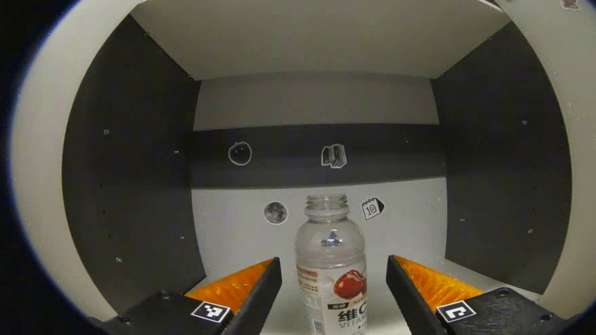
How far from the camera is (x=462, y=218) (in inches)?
11.31

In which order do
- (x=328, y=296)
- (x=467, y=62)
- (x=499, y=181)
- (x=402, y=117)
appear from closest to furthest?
(x=328, y=296)
(x=499, y=181)
(x=467, y=62)
(x=402, y=117)

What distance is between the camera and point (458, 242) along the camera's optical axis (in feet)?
0.96

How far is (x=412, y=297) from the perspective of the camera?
84 mm

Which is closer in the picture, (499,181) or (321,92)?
(499,181)

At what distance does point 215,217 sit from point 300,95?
279mm

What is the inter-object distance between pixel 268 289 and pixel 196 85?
1.285 ft

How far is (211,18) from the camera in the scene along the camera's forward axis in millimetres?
194

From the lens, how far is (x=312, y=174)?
34.7 cm

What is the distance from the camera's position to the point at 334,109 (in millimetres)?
352

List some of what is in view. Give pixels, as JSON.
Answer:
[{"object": "clear plastic bottle", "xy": [331, 270]}, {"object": "cabinet", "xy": [126, 188]}]

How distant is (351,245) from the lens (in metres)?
0.15

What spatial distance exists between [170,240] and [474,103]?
51.5 centimetres

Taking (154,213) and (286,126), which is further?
(286,126)

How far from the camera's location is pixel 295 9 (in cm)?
19.2

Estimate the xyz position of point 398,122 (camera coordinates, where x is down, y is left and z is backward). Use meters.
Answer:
(-0.091, -0.177, -0.348)

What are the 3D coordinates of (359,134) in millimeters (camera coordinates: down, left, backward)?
(-64, -101, -348)
